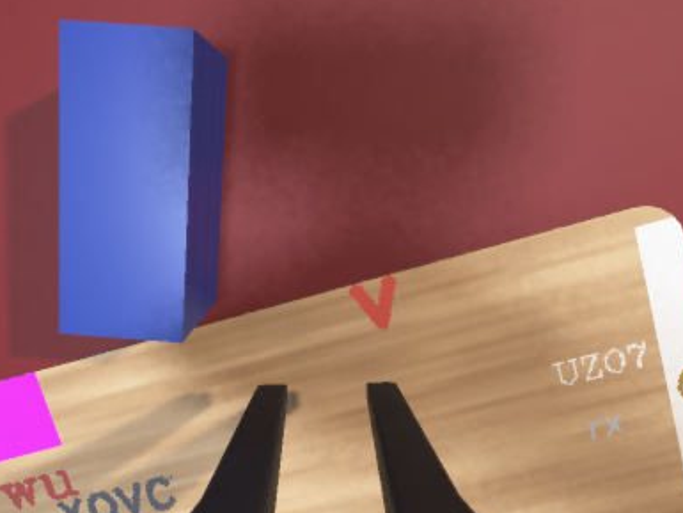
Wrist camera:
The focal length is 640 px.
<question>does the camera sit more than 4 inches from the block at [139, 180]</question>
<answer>yep</answer>
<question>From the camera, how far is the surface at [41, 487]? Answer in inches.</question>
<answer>6.9 inches</answer>
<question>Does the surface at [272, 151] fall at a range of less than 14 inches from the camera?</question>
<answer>yep</answer>
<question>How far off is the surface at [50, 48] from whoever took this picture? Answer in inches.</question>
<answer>6.2 inches</answer>
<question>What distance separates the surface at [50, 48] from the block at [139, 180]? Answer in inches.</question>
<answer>2.3 inches</answer>
